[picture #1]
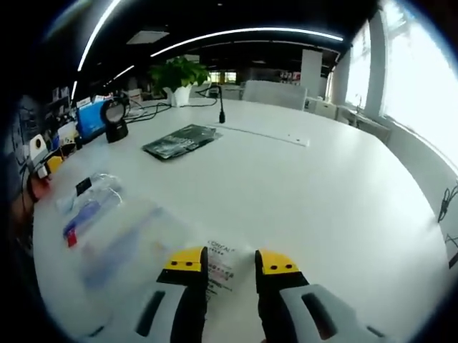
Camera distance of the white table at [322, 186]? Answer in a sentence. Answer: I'd estimate 20.9 centimeters.
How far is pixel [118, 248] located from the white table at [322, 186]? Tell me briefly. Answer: Just about 28.5 centimeters.
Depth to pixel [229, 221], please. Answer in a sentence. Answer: It's roughly 15.7 centimeters from the lens.
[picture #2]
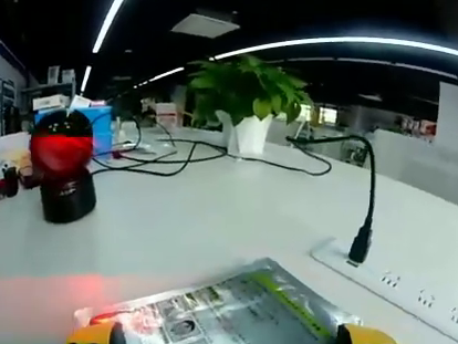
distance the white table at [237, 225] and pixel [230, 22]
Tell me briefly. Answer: About 407.7 centimeters.
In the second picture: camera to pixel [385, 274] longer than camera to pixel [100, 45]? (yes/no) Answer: No.
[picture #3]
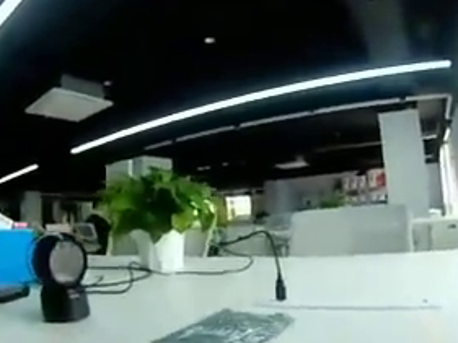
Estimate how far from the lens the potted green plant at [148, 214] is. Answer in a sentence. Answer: The camera is 95.6 centimeters from the potted green plant at [148, 214].
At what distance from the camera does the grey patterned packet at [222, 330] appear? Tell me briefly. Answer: Maybe 39.4 centimeters.
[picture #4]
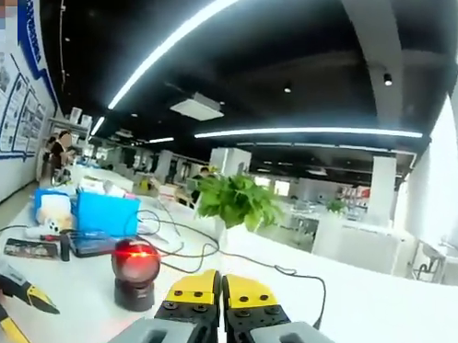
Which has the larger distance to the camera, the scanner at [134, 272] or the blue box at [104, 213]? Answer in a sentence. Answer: The farther one is the blue box.
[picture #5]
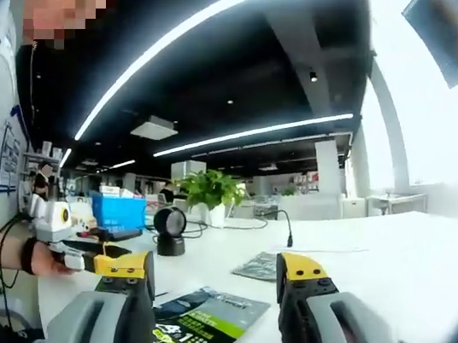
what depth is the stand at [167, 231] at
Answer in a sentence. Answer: It's roughly 43.9 centimeters from the lens.
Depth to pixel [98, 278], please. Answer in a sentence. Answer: It's roughly 22.9 centimeters from the lens.
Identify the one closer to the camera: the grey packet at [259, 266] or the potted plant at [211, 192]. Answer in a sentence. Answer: It looks like the grey packet is nearer.
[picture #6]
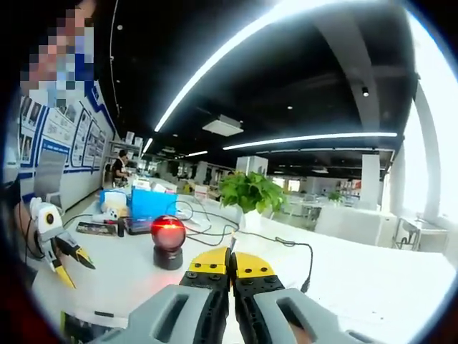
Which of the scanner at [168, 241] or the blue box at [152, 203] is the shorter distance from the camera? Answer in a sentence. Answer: The scanner is nearer the lens.
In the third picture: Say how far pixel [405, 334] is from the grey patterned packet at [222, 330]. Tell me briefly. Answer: Just about 21.8 centimeters.
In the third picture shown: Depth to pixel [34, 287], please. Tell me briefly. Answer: 72.2 centimeters or so.
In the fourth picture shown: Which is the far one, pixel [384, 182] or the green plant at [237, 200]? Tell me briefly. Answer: Probably pixel [384, 182].
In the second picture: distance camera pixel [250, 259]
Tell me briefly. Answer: 19.6 centimeters.
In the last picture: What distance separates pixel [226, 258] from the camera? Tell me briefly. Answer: Somewhere near 8.5 centimeters.
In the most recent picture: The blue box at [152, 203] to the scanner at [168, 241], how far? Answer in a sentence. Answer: I get 35.3 centimeters.
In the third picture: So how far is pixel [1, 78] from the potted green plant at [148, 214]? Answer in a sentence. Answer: I'd say 383.7 centimeters.
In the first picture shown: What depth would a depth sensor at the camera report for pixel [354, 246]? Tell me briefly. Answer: Somewhere near 12.1 centimeters.
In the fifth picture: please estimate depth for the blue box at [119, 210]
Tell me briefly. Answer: Somewhere near 63.8 centimeters.
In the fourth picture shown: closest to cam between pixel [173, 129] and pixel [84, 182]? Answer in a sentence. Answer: Pixel [84, 182] sits closer.
